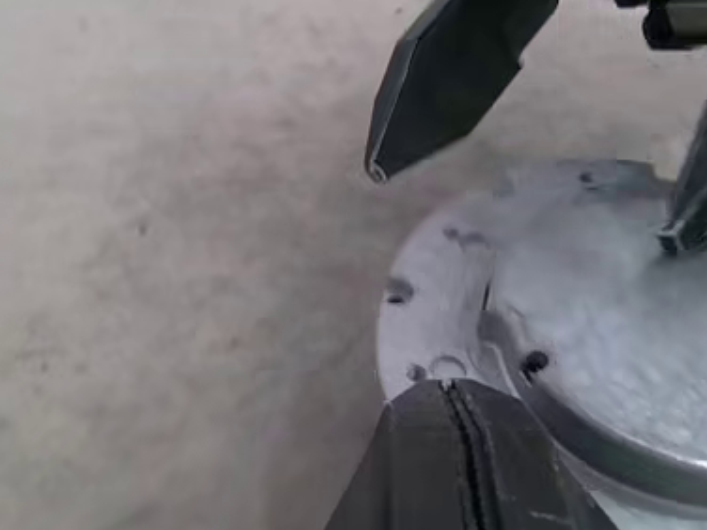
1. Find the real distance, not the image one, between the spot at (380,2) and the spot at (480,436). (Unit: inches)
7.8 inches
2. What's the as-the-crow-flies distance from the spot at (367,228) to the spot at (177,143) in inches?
2.2 inches
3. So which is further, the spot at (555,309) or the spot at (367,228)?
the spot at (367,228)
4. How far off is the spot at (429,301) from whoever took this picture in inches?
4.6 inches
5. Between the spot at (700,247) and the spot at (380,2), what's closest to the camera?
the spot at (700,247)
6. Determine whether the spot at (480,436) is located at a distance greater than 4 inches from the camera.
no
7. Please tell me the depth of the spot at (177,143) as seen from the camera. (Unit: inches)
7.4 inches
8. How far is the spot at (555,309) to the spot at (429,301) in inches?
0.8 inches
